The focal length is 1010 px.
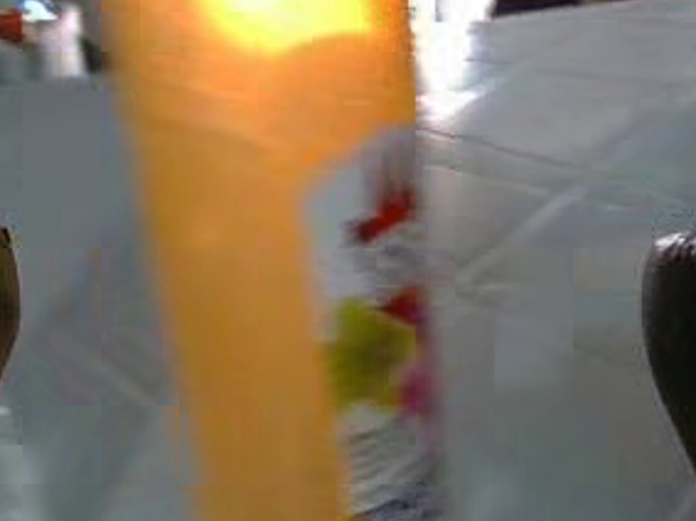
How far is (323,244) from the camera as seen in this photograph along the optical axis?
171mm

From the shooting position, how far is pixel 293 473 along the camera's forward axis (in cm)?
19.3

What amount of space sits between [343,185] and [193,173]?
0.03 meters

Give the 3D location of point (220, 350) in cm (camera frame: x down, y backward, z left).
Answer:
(1.6, -18.4, 2.4)

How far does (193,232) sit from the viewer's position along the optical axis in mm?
174

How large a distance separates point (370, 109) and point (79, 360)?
0.670 ft

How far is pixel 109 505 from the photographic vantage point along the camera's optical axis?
26.8 cm

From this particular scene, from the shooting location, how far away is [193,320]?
0.18 meters

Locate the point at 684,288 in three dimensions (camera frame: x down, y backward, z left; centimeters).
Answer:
(0.3, -9.6, -3.1)

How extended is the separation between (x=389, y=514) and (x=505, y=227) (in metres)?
0.21

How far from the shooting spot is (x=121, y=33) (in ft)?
0.53

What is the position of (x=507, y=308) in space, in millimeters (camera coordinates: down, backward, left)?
(15, -336, -52)

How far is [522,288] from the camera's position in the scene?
1.136 ft

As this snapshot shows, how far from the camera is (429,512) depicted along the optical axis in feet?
0.69

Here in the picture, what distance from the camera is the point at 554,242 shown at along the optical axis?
0.37 m
